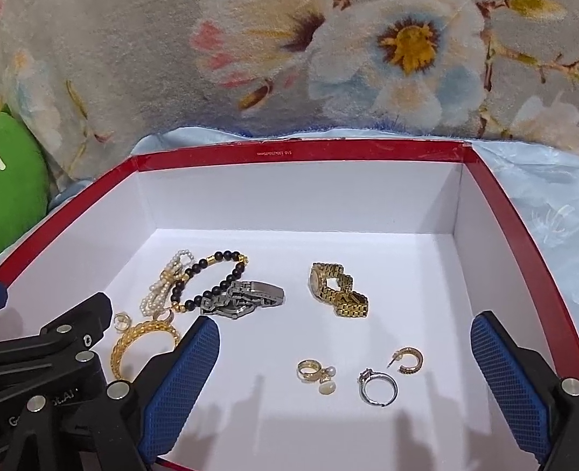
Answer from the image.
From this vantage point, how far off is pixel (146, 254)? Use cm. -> 33.4 centimetres.
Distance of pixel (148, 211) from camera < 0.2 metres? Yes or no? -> no
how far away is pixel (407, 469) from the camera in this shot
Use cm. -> Looks like 12.9 centimetres.
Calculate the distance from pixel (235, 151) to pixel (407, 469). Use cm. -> ~26.9 centimetres
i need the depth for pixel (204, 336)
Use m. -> It's 0.103 metres away.
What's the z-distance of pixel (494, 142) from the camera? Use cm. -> Estimated at 35.8 centimetres.
